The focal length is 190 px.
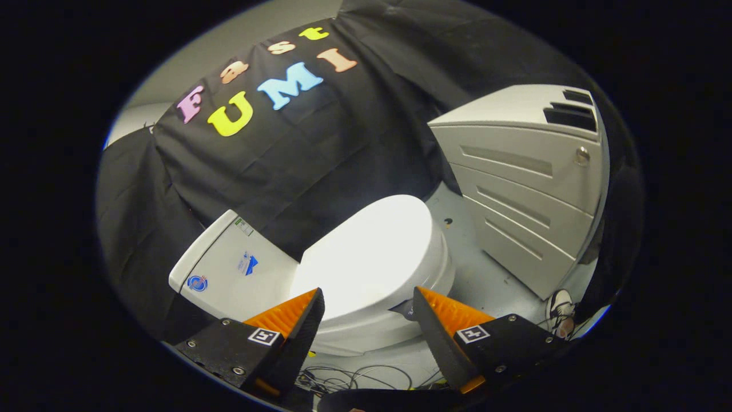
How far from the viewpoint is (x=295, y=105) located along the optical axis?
83.3 cm

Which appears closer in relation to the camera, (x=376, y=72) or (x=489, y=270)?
(x=489, y=270)

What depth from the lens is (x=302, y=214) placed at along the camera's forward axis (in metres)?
1.06

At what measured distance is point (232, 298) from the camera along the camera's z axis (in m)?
0.28

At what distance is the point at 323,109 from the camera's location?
871 millimetres

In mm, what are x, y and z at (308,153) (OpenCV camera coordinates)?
(-345, -381, 943)

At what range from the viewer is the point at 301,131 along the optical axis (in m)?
0.90

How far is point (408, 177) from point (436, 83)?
0.66 m

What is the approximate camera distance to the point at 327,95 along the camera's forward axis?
33.20 inches

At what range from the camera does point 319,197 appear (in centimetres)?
104.3

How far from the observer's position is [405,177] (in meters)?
1.10

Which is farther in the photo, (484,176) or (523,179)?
(484,176)

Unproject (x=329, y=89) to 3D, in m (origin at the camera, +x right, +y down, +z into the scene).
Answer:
(-0.239, -0.819, 0.833)

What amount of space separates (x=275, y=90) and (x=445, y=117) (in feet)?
3.47

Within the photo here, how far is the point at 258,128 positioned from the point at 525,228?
49.78 inches

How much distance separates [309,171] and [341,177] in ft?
0.61
